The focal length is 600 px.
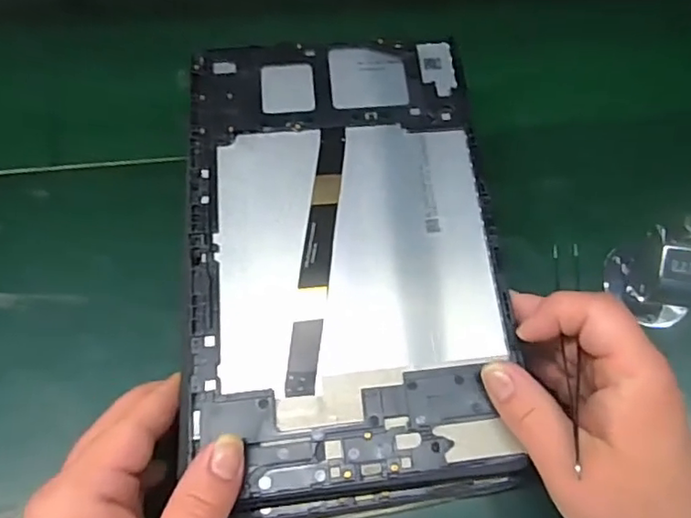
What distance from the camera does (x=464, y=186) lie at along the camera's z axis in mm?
310

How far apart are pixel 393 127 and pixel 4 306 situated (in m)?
0.234

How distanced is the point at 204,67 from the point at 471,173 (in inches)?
6.30

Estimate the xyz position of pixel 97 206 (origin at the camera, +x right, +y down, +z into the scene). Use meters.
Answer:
(-0.145, -0.031, 0.377)

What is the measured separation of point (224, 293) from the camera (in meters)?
0.294

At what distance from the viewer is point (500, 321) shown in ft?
0.923

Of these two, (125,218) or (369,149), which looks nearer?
(369,149)

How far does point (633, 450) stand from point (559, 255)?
0.147 m

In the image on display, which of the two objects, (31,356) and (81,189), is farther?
(81,189)

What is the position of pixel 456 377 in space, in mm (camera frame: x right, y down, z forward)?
(51, 54, 268)

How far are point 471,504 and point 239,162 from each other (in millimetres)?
217

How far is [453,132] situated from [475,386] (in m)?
0.139

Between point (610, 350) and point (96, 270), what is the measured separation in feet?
0.924

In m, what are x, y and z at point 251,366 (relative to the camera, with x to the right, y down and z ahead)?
(-0.042, 0.049, 0.278)

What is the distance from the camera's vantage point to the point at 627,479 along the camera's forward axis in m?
0.224

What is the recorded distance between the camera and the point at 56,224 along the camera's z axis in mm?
371

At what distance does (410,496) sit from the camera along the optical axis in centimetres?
27.9

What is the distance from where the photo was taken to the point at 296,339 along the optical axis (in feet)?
0.922

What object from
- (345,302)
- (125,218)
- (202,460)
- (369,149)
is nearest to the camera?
(202,460)

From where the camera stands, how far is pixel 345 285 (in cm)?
29.4

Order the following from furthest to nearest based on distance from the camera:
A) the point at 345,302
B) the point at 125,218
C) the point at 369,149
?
the point at 125,218
the point at 369,149
the point at 345,302

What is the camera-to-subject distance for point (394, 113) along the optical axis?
0.332 meters
